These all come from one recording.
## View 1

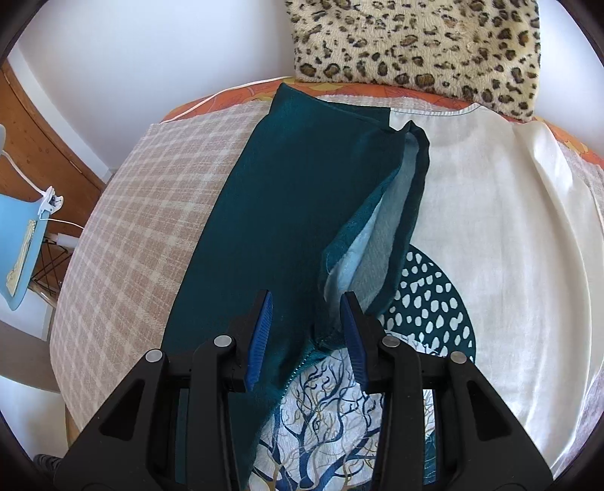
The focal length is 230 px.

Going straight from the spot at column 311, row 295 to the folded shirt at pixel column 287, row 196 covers 0.078 m.
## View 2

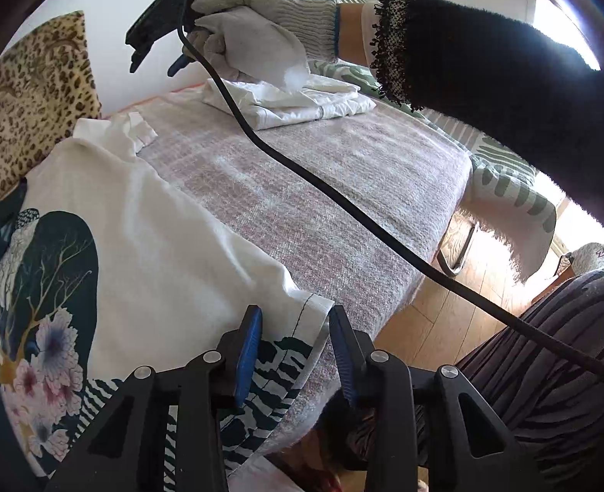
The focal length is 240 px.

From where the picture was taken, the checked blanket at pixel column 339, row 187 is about 0.203 m away.
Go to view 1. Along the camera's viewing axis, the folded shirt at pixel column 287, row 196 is 0.174 m out.
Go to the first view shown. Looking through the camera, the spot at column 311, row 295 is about 0.134 m away.
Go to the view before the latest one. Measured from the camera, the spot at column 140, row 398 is 0.047 m away.
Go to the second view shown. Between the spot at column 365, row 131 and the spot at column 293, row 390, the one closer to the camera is the spot at column 293, row 390.
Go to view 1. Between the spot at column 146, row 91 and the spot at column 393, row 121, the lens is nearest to the spot at column 393, row 121.
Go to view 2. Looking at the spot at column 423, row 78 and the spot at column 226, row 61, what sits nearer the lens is the spot at column 423, row 78.
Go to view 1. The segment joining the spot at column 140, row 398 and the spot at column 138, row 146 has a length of 0.484 m.
